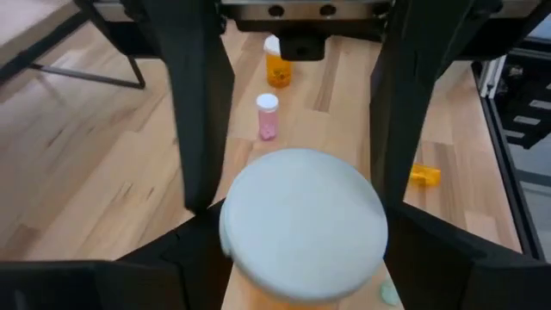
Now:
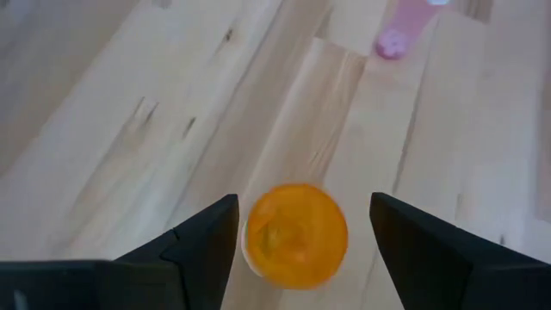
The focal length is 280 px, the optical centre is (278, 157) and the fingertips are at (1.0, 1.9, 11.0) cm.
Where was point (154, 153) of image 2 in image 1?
[130, 210]
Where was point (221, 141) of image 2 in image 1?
[169, 197]
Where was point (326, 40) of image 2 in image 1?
[230, 136]
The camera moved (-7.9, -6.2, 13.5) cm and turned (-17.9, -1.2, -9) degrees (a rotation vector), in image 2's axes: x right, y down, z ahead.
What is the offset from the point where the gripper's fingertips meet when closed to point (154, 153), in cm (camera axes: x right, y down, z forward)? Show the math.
In image 1: (130, 210)
Lens distortion: small
With the camera's turn undone = (130, 210) rotated by (17.9, 1.2, 9) degrees = (137, 99)
Disparity in y = 99 - 153 = -54 px
Pixels from centre = 99 - 157 = -58 px
Depth = (focal length * move down - pixels from centre * move ahead) / disparity = (280 * (-6.2) - (-58) * 13.5) / (-54) = (-1736 - (-783)) / (-54) = -953 / (-54) = 17.6 cm
Right of the camera = (x - centre x) * depth / focal length = (154 - 278) * 17.6 / 280 = -7.8 cm
Down from the camera = (y - centre y) * depth / focal length = (153 - 157) * 17.6 / 280 = -0.3 cm
From the fingertips = (right, down, depth) - fingertips = (-7.8, -0.3, 17.6) - (1.0, 1.9, 11.0) = (-8.8, -2.2, 6.6) cm
Between the fingers? no
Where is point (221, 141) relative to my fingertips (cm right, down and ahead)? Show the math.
In image 1: (169, 197)
Lens distortion: small
With the camera's turn undone = (169, 197) rotated by (17.9, 1.2, 9) degrees = (176, 92)
Disparity in y = 92 - 141 = -49 px
Pixels from centre = 92 - 157 = -65 px
Depth = (focal length * move down - pixels from centre * move ahead) / disparity = (280 * (-6.2) - (-65) * 13.5) / (-49) = (-1736 - (-877.5)) / (-49) = -858.5 / (-49) = 17.5 cm
Right of the camera = (x - centre x) * depth / focal length = (221 - 278) * 17.5 / 280 = -3.6 cm
Down from the camera = (y - centre y) * depth / focal length = (141 - 157) * 17.5 / 280 = -1.0 cm
From the fingertips = (right, down, depth) - fingertips = (-3.6, -1.0, 17.5) - (1.0, 1.9, 11.0) = (-4.6, -2.9, 6.5) cm
Between the fingers? no
